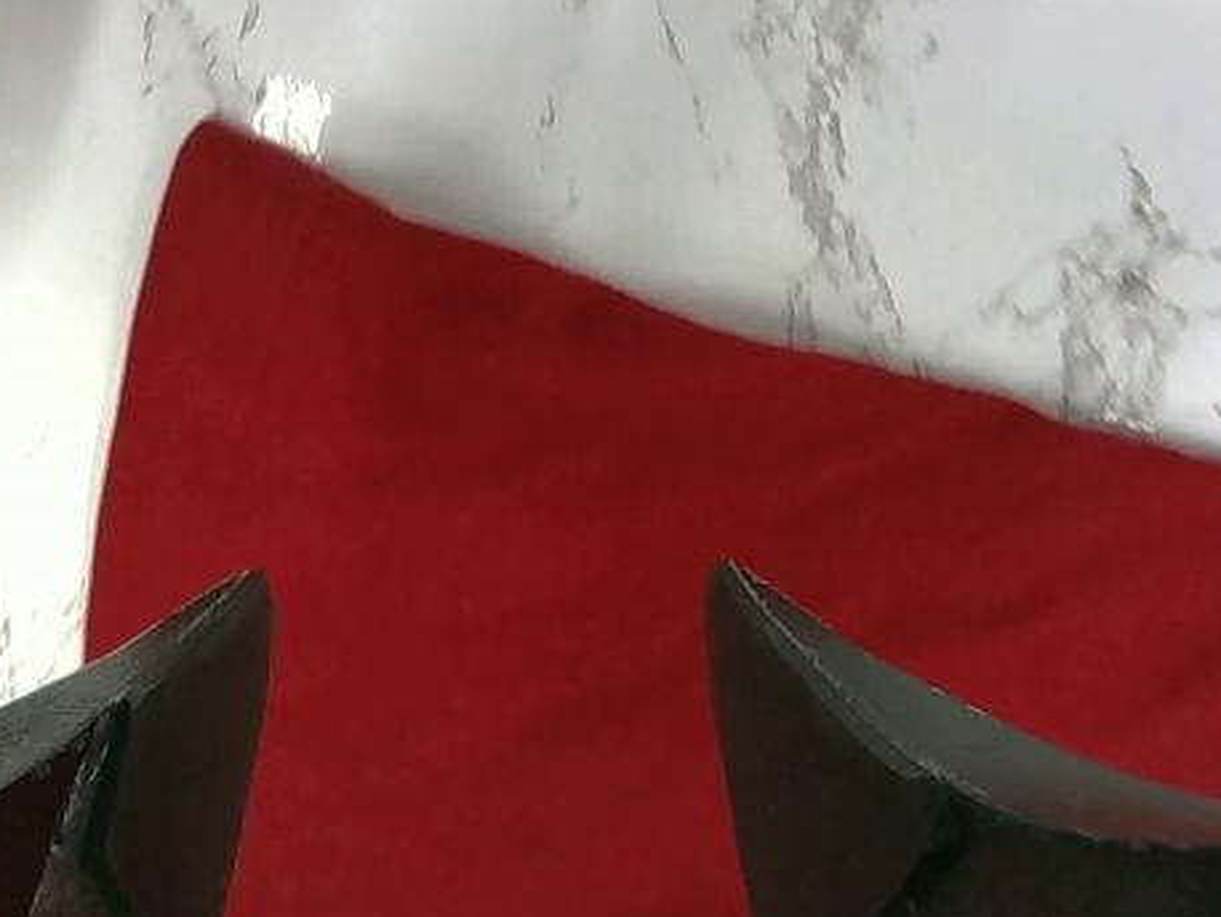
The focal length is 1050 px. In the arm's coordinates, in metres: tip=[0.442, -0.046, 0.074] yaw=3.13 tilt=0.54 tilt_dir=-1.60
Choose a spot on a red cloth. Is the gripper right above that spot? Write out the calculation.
Red cloth: at (489, 470)
Going straight down, the gripper lands at: (483, 465)
Gap right in the image ≈ 0.001 m
Gap up in the image ≈ -0.001 m
Image right, in the arm's axes = (cos(yaw), sin(yaw)) = (cos(3.13), sin(3.13)) = (-1.000, 0.012)
Image up, in the arm's axes = (-sin(yaw), cos(yaw)) = (-0.012, -1.000)
Move = gap right × image right + gap up × image up = 0.001 × (-1.000, 0.012) + (-0.001) × (-0.012, -1.000) = (-0.001, 0.001) m
New position = tip + move = (0.442, -0.046) + (-0.001, 0.001) = (0.441, -0.045) m
Distance to move = √((-0.001)² + 0.001²) = 0.001 m
Lined up (within 0.02 m)? 0.001 < 0.02, so yes
